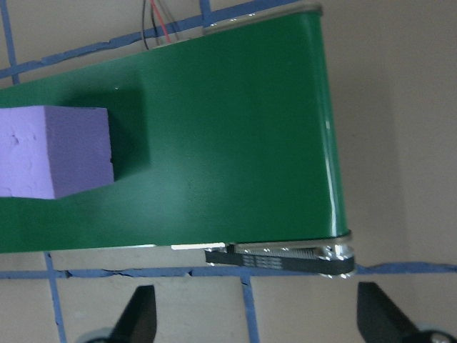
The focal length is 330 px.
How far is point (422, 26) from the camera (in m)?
0.26
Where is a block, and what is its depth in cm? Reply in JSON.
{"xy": [56, 148], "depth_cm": 22.3}
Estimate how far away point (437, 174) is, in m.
0.26
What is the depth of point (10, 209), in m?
0.30
